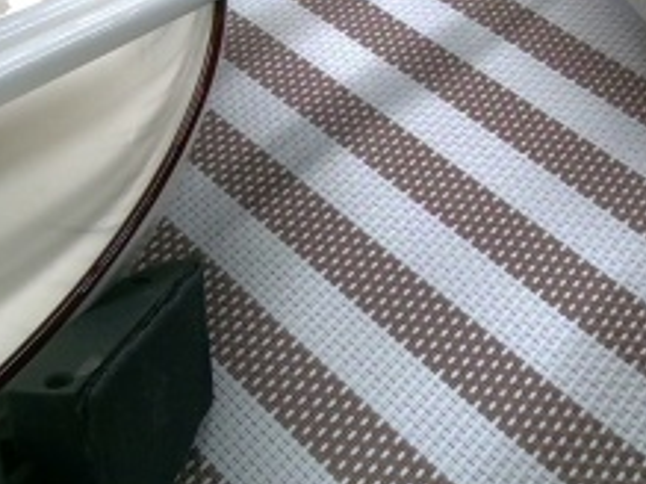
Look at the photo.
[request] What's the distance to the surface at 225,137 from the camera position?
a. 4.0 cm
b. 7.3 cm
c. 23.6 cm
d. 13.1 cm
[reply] d.
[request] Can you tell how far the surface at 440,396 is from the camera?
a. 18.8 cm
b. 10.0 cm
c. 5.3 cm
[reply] b.
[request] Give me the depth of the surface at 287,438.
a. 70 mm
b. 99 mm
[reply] b.
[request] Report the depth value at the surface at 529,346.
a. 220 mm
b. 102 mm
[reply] b.
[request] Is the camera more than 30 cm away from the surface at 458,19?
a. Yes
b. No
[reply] b.
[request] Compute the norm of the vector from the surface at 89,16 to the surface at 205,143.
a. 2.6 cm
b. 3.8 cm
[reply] b.
